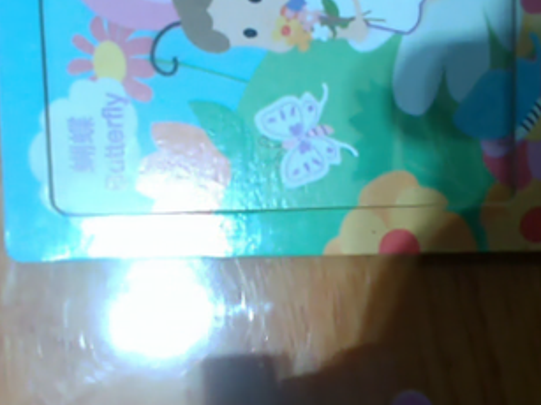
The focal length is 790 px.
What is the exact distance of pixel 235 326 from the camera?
0.707 ft

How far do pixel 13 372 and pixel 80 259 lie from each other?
0.04 metres

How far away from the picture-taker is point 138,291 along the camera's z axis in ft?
0.71

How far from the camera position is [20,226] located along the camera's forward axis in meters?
0.21

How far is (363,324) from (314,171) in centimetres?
4.4

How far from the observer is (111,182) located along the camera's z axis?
0.21 metres

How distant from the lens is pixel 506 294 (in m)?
0.21

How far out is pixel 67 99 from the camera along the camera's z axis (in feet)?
0.70

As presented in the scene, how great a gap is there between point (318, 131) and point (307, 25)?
27mm

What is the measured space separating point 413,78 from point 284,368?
0.278ft

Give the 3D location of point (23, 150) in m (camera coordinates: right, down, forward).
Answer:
(-0.065, -0.014, 0.212)

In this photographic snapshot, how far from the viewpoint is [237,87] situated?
21.2 centimetres

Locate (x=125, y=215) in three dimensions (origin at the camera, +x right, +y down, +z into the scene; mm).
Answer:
(-39, 4, 213)

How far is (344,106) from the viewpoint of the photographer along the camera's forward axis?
0.693 feet

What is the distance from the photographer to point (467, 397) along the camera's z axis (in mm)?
215

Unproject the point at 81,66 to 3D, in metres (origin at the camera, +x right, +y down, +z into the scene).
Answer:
(-0.050, -0.036, 0.212)

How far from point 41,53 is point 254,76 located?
0.185ft
